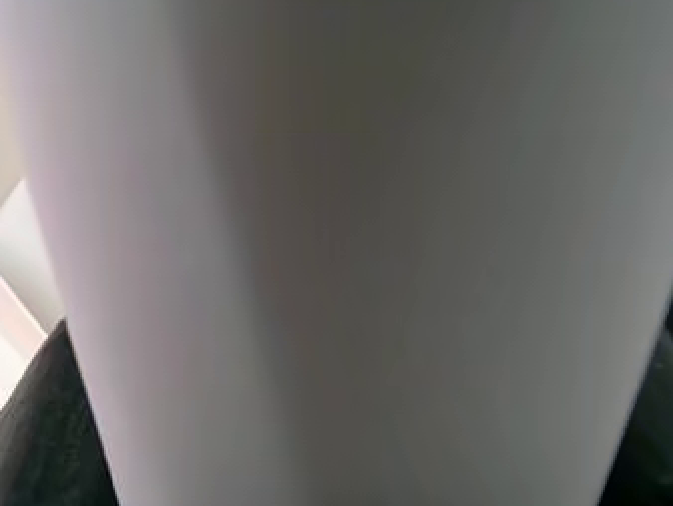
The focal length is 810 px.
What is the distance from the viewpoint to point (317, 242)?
0.160ft

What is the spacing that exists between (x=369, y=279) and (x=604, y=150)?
0.016m

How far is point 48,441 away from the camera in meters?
0.060

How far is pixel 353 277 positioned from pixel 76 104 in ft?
0.067

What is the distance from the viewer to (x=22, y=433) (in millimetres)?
61

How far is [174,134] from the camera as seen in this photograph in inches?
1.82

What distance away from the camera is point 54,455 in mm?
59

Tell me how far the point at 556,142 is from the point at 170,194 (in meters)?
0.023

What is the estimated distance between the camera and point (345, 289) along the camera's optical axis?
0.166ft

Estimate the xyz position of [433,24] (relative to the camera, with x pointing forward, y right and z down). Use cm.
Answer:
(4.3, 0.5, -1.2)

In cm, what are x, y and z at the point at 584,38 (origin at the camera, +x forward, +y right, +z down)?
(4.5, 1.4, -1.2)

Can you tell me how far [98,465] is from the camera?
0.060m

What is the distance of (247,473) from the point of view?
5.3cm

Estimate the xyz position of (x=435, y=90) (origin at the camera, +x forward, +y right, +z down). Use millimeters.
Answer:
(44, 5, -9)

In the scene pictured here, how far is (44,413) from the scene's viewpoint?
0.205 ft
